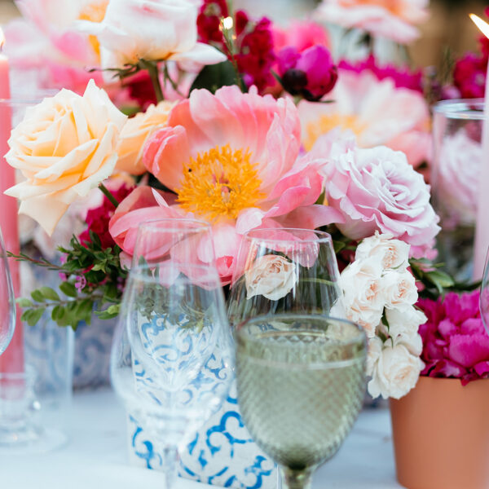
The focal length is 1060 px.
Quick check: width of the coral flower near <229, 171>?
(a) 6.2 inches (b) 1.7 inches (c) 3.2 inches
(a)
Check the length of the glass rim near <306, 317>.
(a) 4.9 inches (b) 3.2 inches
(b)
Determine whether the clear glass stemware near <172, 337> is narrower than 1 inch.
(a) Yes (b) No
(b)
Before I do anything, I need to know how wide the wine glass near <284, 275> is.
(a) 2.9 inches (b) 11.3 inches (c) 5.7 inches
(a)
Determine whether the cream rose near <63, 151> is wider than 4.3 inches.
(a) No (b) Yes
(a)
